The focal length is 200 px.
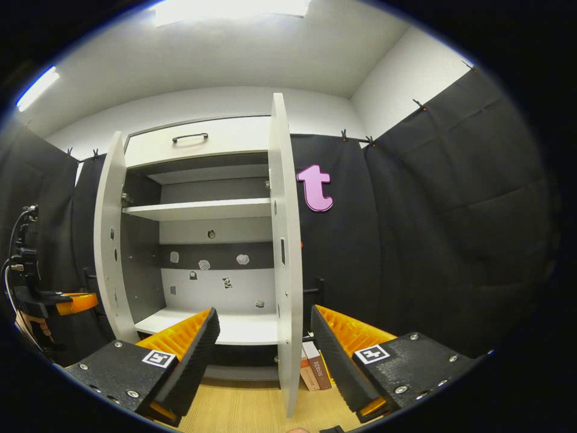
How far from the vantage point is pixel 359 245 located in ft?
1.414

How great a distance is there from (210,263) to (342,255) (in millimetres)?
283

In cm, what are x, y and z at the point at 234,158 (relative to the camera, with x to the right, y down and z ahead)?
(-6.8, -8.6, 23.3)

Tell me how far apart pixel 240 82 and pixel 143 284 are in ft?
3.757

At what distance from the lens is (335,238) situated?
0.426 m

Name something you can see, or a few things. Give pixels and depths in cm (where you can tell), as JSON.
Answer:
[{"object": "black handle", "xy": [189, 136], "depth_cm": 20.5}, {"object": "pale shoe cabinet", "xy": [203, 210]}, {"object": "wooden floor", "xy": [236, 409]}]

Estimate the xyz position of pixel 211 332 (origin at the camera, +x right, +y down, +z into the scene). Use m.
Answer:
(-0.049, 0.090, 0.102)

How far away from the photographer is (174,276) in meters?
0.292

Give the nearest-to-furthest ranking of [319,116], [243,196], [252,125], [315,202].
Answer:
[252,125]
[243,196]
[315,202]
[319,116]

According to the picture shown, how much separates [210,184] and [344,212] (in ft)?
0.988

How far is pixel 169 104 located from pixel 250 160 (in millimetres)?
991

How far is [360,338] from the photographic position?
8.2 cm

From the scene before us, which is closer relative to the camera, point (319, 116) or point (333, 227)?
point (333, 227)

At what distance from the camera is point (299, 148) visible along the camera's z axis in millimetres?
444

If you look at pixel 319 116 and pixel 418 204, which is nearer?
pixel 418 204

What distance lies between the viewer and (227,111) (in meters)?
0.789

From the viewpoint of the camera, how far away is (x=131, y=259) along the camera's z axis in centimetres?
21.0

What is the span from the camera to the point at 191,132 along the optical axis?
0.215 metres
